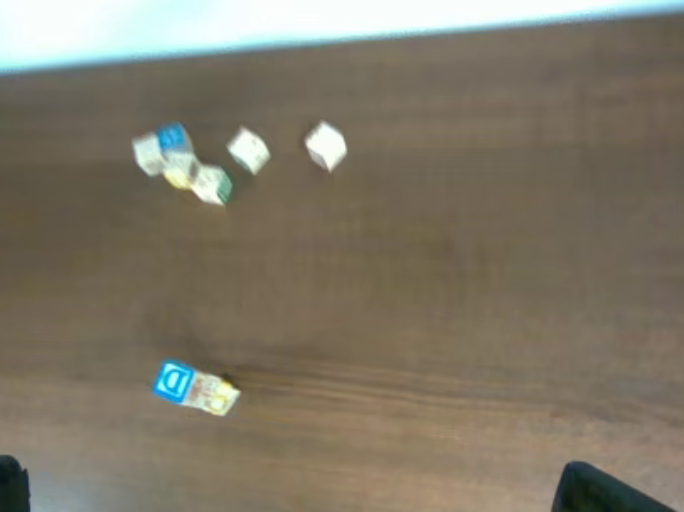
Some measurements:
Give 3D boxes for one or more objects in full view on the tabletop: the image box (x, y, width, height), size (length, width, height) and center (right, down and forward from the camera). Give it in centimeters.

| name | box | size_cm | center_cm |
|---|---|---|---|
| white toy block | [305, 121, 42, 51] | [3.9, 3.6, 3.2] | [-1.6, -11.4, 60.2] |
| white toy block | [192, 165, 40, 40] | [3.7, 3.5, 3.4] | [-14.0, -7.4, 60.7] |
| white toy block | [227, 126, 43, 49] | [3.6, 3.3, 3.3] | [-10.2, -11.5, 61.6] |
| white toy block | [163, 152, 37, 38] | [3.6, 3.3, 3.2] | [-17.8, -9.6, 62.2] |
| white toy block | [133, 133, 32, 44] | [3.8, 3.2, 3.1] | [-22.3, -11.7, 63.8] |

